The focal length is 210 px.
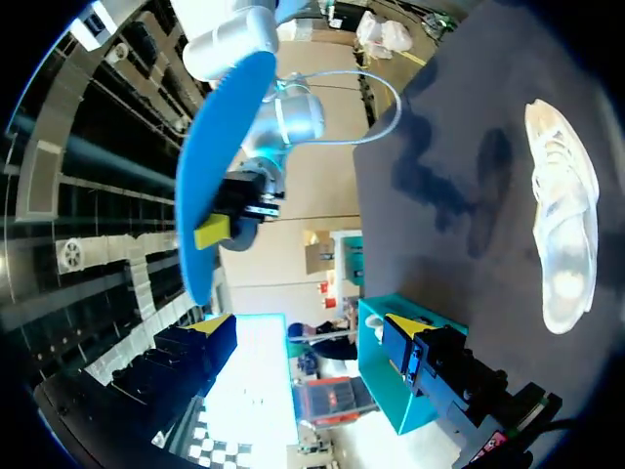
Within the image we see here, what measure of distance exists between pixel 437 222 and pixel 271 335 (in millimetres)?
1350

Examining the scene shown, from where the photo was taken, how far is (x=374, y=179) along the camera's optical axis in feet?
2.560

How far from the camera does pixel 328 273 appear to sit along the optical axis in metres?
2.026

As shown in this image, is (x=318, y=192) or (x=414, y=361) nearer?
(x=414, y=361)

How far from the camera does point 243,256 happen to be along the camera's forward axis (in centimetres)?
225.1

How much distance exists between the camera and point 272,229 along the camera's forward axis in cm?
222.5

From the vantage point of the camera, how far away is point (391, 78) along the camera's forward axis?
151.8 centimetres

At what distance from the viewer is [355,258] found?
193.2cm

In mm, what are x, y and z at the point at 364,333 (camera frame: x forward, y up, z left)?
(671, -339, -195)

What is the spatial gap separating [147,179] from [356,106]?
5302 millimetres

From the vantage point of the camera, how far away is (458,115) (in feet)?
0.969

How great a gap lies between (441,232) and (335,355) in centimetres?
165.9

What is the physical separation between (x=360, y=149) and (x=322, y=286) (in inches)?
59.01

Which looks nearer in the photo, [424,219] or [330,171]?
[424,219]

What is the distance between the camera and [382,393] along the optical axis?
1.636 feet

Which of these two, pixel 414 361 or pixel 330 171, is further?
pixel 330 171

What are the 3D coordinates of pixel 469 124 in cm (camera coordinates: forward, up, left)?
(27.5, 23.2, -32.0)

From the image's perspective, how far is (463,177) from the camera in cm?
33.2

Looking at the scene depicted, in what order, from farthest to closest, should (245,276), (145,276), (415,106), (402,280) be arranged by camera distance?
(145,276) → (245,276) → (402,280) → (415,106)

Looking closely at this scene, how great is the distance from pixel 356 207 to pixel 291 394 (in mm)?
1967

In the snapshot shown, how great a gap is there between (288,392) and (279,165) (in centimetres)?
140.2

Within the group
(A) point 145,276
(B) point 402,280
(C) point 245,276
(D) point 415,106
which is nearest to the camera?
(D) point 415,106

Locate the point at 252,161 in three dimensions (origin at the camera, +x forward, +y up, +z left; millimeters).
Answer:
(332, 135, 101)
